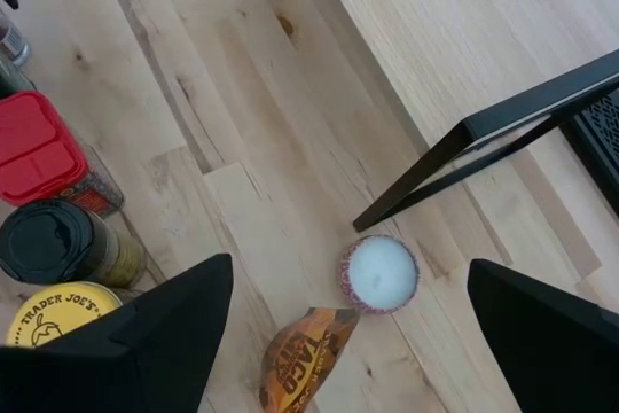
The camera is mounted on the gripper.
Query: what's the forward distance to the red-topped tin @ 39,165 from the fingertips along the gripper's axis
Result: 11.3 cm.
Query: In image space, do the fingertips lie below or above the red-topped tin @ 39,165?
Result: Below.
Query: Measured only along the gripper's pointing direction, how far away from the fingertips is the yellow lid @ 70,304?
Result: 5.2 cm.
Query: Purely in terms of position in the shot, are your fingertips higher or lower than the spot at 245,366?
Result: Higher.
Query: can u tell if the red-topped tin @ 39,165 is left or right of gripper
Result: Left.
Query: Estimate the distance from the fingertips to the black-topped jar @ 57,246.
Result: 15.9 cm.
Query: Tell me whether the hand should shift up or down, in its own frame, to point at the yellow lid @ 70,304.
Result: Down.
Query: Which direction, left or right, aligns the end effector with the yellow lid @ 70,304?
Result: Left.
